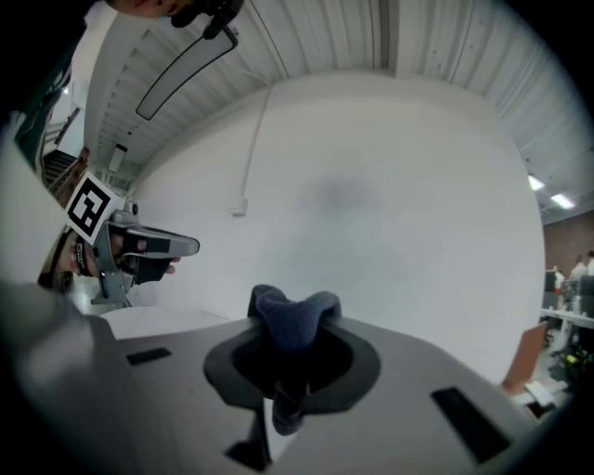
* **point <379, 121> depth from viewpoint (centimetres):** 54
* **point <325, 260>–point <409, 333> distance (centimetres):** 44
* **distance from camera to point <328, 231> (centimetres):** 54
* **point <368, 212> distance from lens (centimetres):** 51
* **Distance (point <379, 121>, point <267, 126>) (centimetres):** 66
